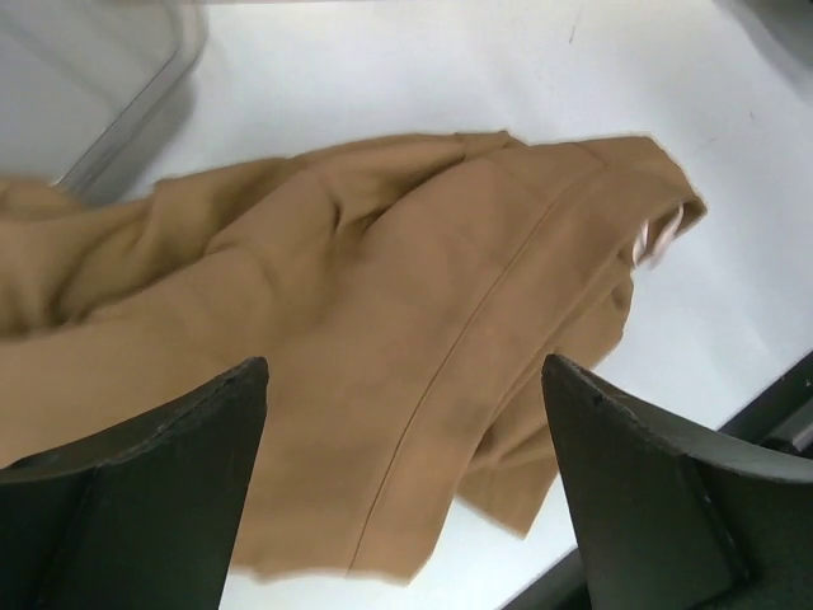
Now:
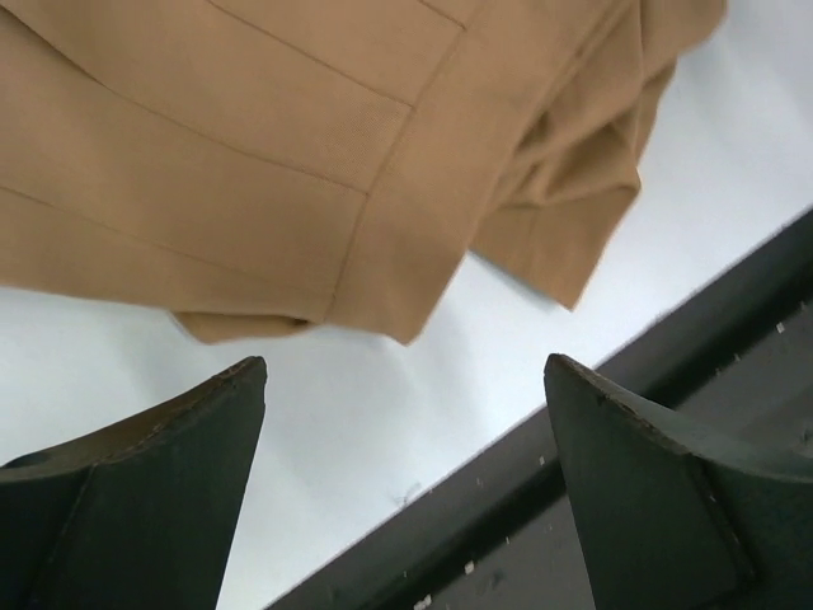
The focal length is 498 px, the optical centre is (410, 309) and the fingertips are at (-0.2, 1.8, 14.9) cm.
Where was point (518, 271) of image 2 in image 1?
[485, 503]
